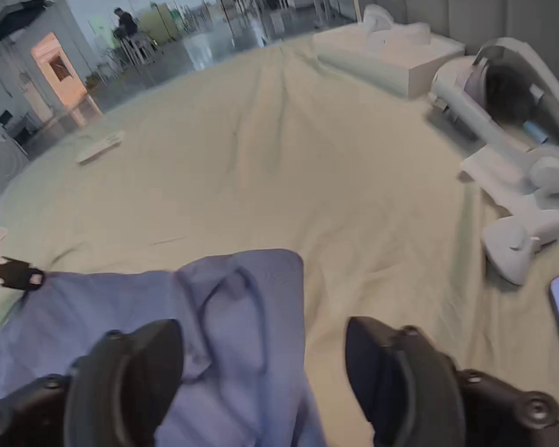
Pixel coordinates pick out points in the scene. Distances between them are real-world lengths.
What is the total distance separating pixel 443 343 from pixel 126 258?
344mm

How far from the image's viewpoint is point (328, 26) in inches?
98.78

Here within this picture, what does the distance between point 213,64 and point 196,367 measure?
34.12 inches

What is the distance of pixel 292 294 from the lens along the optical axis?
19.2 centimetres

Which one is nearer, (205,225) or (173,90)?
(205,225)

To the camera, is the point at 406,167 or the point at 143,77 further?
the point at 143,77

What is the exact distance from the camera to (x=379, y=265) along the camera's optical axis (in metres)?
0.205

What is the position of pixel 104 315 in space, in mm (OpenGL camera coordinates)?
(-199, -109, -228)

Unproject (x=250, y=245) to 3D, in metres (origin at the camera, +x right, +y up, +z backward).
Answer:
(-0.029, -0.022, -0.247)

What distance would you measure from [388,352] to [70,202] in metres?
0.585

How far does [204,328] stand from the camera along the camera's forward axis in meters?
0.188

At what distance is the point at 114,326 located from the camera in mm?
217

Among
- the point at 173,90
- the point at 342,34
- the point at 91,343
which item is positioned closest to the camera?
the point at 91,343

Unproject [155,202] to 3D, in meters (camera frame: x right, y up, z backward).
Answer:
(-0.177, 0.030, -0.325)

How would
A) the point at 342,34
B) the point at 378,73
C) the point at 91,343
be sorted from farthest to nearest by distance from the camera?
the point at 342,34, the point at 378,73, the point at 91,343

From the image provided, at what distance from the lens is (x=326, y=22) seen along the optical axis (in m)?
2.600

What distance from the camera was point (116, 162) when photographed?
1.451 feet

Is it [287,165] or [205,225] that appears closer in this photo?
[205,225]

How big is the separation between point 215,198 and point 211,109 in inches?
10.67

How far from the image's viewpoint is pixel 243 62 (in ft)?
2.098

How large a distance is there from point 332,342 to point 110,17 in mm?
7408

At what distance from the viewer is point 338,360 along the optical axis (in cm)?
16.7

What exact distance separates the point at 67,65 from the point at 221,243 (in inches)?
309.05
